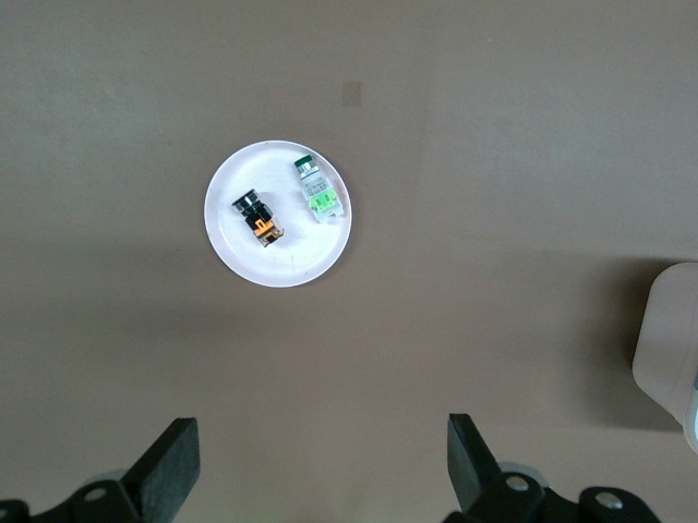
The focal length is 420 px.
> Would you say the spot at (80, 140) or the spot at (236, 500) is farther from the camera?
the spot at (236, 500)
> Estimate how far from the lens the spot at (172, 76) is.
~51.2 centimetres
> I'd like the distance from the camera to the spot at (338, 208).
~53.1 centimetres
